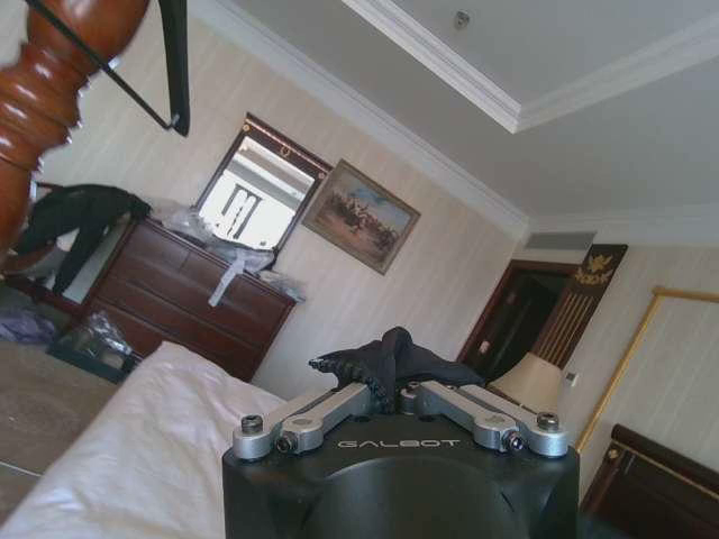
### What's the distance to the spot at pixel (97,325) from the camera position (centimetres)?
266 centimeters

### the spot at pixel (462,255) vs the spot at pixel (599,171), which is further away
The spot at pixel (462,255)

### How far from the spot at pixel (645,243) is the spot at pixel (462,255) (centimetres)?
145 centimeters

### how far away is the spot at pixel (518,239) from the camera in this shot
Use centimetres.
406 centimeters

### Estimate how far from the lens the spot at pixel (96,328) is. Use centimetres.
265 centimeters

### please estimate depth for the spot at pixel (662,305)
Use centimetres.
244 centimeters

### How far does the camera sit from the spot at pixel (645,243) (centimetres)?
277 centimeters

